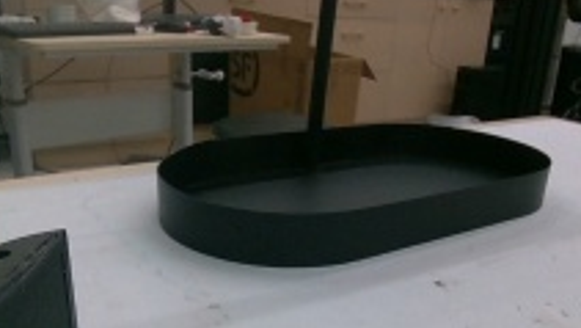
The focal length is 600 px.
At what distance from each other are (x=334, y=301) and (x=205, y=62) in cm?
229.4

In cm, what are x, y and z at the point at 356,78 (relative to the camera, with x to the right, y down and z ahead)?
(25.2, -32.1, 233.7)

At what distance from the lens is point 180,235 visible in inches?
13.03

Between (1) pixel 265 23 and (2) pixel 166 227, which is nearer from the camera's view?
(2) pixel 166 227

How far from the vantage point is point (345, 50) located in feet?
9.845

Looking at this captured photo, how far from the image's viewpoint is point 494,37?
3.614 metres

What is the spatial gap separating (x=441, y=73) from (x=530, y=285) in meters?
3.256

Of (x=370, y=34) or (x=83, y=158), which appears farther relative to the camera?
(x=370, y=34)

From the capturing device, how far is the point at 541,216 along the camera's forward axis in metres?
0.422

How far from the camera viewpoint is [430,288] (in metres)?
0.299

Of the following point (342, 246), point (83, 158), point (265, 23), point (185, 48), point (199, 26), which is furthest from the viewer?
point (83, 158)

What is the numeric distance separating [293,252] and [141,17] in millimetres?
1818

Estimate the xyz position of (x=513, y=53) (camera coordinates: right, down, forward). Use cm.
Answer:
(56.8, -27.7, 156.5)

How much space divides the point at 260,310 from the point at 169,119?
1.917 metres

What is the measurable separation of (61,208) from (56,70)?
2214 millimetres

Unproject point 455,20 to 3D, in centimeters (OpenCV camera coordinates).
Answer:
(91.0, -78.1, 340.5)

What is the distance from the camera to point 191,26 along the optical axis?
70.86 inches

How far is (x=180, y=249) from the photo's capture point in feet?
1.075

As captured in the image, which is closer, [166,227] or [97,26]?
[166,227]

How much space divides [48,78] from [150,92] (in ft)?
1.921

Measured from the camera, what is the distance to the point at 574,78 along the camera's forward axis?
3.613m

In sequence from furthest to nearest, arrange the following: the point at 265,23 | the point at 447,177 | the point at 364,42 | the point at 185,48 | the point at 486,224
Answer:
the point at 364,42, the point at 265,23, the point at 185,48, the point at 447,177, the point at 486,224

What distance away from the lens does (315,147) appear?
1.541 feet
